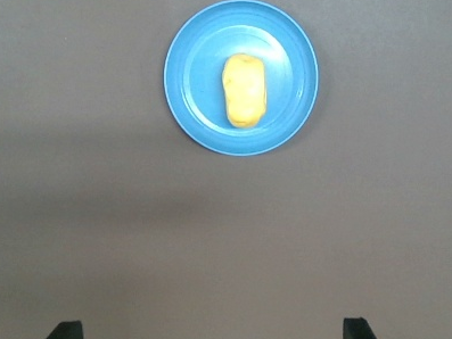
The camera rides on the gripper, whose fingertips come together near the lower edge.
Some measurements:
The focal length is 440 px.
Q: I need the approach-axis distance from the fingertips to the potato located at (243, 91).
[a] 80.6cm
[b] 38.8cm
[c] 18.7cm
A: [b] 38.8cm
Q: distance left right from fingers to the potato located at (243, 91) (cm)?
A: Right by 1.5cm
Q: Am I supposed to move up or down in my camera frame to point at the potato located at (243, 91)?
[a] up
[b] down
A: [a] up
